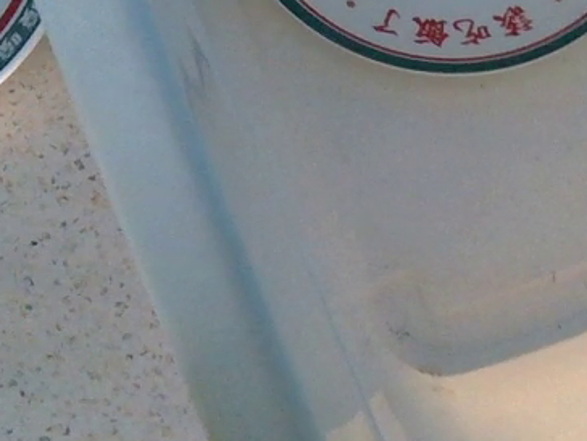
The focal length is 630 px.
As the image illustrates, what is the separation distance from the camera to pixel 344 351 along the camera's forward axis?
250mm

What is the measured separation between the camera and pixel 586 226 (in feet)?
0.798

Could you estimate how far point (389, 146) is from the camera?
0.250 metres

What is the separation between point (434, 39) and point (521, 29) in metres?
0.034

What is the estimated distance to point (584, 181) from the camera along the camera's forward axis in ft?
0.800

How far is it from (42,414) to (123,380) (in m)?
0.036

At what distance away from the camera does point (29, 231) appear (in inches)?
10.57

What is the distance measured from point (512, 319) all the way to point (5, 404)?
0.209 meters

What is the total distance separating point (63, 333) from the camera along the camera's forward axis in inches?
10.43

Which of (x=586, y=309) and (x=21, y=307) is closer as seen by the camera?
(x=586, y=309)

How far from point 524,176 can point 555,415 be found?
97 mm

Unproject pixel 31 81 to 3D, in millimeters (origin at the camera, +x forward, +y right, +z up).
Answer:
(271, -107, 57)

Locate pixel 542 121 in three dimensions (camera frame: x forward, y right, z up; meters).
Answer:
(0.246, 0.100, 0.040)

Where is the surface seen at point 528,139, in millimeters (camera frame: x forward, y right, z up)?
(246, 94, 32)

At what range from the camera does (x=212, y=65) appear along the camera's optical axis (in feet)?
0.853

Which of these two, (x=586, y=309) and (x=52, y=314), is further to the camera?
(x=52, y=314)

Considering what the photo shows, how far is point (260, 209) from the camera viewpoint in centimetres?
25.5

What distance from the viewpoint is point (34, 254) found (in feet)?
0.879

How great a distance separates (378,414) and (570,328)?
0.277 feet

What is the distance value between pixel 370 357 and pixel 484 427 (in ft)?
0.177

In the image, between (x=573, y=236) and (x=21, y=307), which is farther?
(x=21, y=307)
